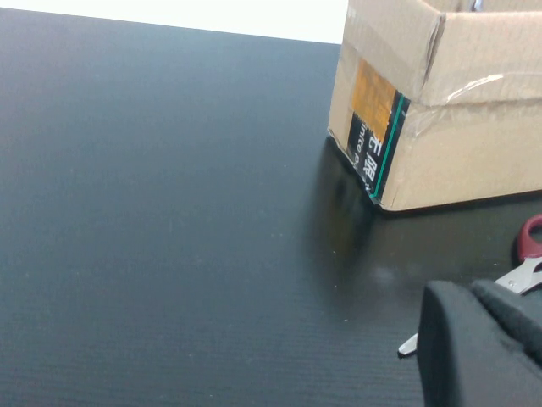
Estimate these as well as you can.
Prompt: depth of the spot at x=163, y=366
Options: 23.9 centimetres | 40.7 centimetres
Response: 23.9 centimetres

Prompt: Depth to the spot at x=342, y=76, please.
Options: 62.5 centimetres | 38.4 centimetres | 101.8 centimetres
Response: 38.4 centimetres

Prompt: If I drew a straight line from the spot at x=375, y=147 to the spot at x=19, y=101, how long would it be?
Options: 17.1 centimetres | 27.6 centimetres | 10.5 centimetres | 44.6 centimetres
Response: 27.6 centimetres

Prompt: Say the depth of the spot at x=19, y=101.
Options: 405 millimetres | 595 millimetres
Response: 405 millimetres

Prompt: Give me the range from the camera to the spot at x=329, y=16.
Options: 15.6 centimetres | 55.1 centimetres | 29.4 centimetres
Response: 55.1 centimetres

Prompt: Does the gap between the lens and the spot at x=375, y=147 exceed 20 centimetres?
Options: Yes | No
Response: Yes

